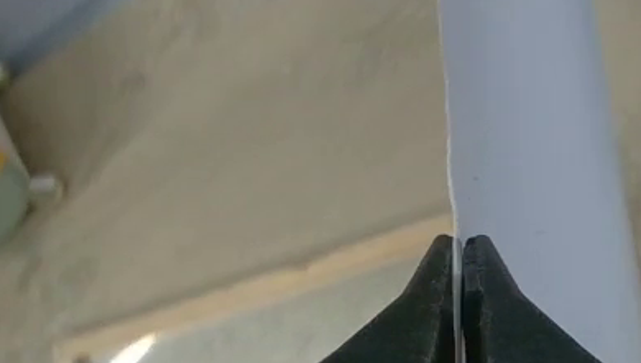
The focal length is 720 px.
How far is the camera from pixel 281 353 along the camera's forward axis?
55.3 centimetres

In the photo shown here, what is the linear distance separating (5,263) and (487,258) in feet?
1.988

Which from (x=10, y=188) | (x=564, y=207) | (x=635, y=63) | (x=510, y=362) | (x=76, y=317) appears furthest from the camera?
(x=76, y=317)

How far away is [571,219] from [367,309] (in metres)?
0.350

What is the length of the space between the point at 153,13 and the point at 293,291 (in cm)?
27.3

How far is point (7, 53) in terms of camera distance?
68.2cm

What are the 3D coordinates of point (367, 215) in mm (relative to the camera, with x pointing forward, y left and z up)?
(548, -37, -26)

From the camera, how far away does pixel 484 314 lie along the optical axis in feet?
0.315

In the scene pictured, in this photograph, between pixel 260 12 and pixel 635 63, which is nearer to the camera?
pixel 635 63

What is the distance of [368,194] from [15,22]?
0.345m

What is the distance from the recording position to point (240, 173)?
592 mm

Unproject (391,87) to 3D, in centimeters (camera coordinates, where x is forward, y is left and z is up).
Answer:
(55.8, -5.7, 7.3)

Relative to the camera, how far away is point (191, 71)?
2.054ft

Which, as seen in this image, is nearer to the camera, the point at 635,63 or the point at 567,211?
the point at 567,211

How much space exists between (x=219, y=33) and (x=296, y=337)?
0.259 meters

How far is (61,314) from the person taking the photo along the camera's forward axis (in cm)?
62.7

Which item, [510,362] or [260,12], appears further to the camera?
[260,12]

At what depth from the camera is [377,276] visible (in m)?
0.536

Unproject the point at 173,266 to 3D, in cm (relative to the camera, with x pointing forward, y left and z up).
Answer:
(59.9, 11.2, -6.7)

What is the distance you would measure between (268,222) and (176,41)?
7.09 inches

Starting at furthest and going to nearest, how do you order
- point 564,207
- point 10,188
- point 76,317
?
point 76,317
point 10,188
point 564,207

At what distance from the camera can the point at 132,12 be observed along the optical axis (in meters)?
0.658

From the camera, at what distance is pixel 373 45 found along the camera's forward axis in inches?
22.45
